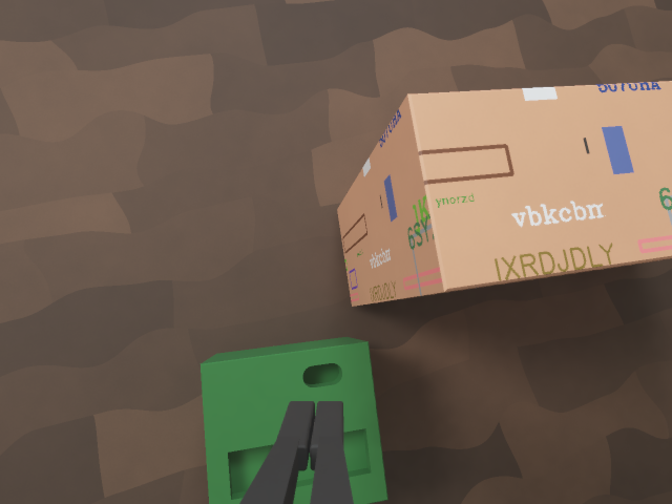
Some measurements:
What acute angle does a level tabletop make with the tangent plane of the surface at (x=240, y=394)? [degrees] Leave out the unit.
0
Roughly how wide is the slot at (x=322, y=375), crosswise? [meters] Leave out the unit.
0.010
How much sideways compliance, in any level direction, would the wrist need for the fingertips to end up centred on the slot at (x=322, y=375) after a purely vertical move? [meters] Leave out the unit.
0.010
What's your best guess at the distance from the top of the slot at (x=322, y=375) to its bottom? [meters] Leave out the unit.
0.009
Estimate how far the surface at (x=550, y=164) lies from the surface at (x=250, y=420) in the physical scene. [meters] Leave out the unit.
0.156
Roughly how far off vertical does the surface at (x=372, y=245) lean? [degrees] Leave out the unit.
0
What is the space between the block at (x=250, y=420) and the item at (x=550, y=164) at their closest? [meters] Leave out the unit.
0.019
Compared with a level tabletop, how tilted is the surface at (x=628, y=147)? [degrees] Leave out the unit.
0
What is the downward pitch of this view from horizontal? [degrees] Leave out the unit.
77
